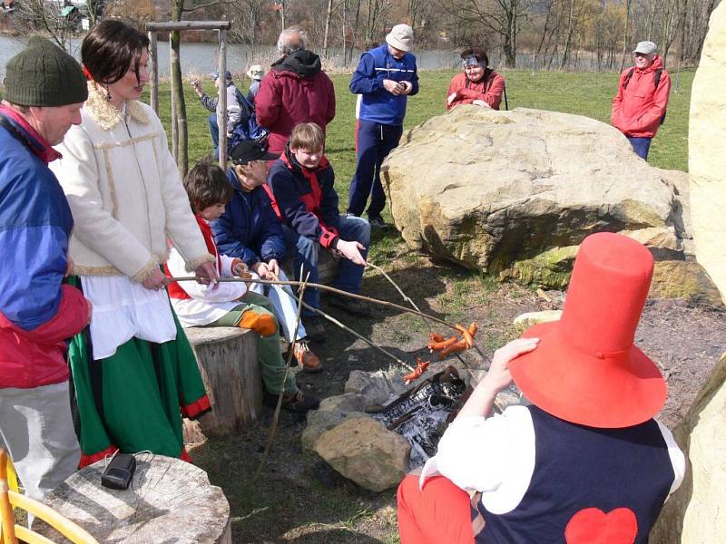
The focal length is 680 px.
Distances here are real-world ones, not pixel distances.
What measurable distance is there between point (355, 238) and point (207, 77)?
534 inches

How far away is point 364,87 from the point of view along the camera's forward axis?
6055 millimetres

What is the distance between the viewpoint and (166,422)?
2598 mm

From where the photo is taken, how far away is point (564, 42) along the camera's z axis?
33438 mm

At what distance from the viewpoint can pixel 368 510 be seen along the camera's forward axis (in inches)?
118

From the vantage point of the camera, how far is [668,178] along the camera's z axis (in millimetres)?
5641

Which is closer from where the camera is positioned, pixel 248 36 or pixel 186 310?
pixel 186 310

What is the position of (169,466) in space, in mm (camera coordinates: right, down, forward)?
(-655, 658, 2293)

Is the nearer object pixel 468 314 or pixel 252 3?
pixel 468 314

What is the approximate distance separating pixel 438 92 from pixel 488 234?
12.5 m

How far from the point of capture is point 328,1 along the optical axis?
29.2 m

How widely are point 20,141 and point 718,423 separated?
214 centimetres

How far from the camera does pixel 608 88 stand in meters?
17.9

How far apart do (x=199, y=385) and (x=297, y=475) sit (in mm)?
707

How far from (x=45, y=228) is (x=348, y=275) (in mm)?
2892

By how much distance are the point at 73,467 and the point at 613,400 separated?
73.4 inches

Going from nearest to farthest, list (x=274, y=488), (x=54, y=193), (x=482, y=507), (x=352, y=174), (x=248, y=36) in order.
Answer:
(x=482, y=507)
(x=54, y=193)
(x=274, y=488)
(x=352, y=174)
(x=248, y=36)

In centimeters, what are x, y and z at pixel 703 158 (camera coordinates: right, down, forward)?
(96, -32, 191)

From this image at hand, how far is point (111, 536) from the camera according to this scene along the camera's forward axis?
2.02 meters

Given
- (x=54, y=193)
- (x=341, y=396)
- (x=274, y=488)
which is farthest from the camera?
(x=341, y=396)

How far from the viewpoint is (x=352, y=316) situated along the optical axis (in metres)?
4.84

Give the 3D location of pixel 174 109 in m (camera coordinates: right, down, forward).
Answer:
(-1.60, -1.38, 5.77)

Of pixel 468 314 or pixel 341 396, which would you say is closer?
pixel 341 396
